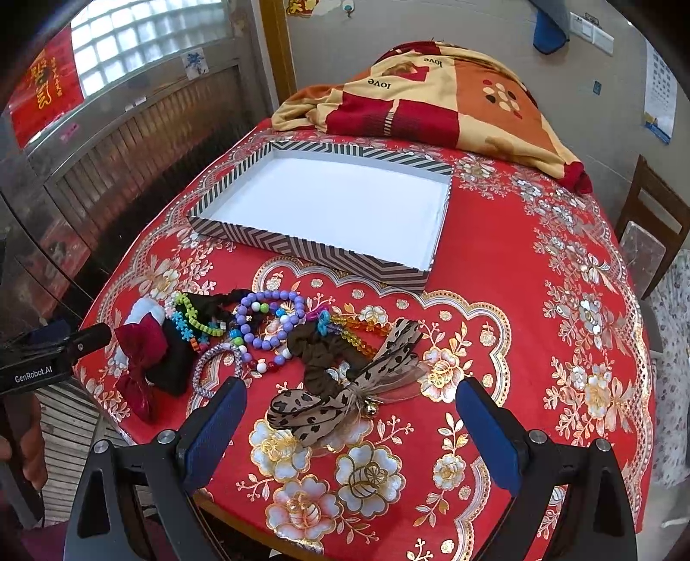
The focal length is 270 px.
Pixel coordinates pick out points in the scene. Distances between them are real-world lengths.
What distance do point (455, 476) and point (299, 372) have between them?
0.162 m

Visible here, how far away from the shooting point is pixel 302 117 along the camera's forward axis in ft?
1.708

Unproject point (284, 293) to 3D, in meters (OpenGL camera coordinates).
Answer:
(-0.063, 0.013, -0.264)

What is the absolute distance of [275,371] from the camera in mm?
229

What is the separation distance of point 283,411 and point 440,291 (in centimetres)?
19.0

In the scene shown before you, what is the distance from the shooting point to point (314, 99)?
0.483m

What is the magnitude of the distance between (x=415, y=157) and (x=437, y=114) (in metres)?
0.191

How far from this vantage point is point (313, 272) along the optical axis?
28.5cm

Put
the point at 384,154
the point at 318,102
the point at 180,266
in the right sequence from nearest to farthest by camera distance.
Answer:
the point at 180,266 → the point at 384,154 → the point at 318,102

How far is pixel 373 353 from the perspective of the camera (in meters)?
0.223

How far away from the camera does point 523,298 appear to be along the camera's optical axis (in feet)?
0.825

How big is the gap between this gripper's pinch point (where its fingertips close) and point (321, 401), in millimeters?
53

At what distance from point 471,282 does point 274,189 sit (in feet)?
1.031

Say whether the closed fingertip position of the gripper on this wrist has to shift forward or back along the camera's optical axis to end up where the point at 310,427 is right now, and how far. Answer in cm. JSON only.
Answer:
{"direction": "forward", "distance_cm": 4.6}

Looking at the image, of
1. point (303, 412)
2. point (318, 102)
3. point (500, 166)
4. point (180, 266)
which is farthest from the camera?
point (318, 102)

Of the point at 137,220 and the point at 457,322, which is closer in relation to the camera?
the point at 457,322

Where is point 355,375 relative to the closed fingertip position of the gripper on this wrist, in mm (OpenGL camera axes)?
(6, -19, -80)

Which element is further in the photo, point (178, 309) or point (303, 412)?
point (178, 309)

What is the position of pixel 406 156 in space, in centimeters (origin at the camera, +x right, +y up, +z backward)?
(9.0, 22.9, -35.4)

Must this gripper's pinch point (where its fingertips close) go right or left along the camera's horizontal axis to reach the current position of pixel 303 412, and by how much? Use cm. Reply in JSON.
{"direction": "left", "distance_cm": 3.1}

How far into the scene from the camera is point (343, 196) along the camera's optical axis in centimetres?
35.4

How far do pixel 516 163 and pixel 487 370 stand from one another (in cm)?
47.0

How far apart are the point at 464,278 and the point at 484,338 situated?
0.237 ft

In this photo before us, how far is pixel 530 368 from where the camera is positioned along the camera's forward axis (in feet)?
0.690

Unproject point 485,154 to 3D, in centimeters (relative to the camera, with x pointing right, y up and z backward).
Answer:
(27.6, 30.3, -41.6)

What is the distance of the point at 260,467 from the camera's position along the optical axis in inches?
7.25

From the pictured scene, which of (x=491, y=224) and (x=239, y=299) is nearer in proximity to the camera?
(x=239, y=299)
